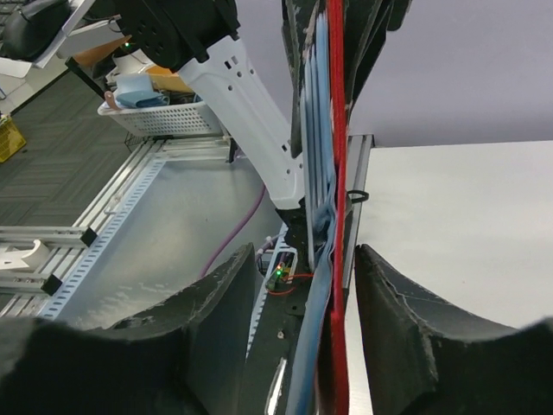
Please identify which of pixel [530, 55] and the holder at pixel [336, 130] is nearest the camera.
I'd say the holder at pixel [336, 130].
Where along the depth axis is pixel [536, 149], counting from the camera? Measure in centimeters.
The depth is 59.6 centimeters.
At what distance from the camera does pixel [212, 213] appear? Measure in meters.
Roughly 0.713 meters.
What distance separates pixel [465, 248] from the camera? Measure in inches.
Its depth is about 19.8 inches.
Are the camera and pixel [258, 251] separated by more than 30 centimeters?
yes
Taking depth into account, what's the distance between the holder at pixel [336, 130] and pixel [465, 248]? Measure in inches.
17.8 inches or so.
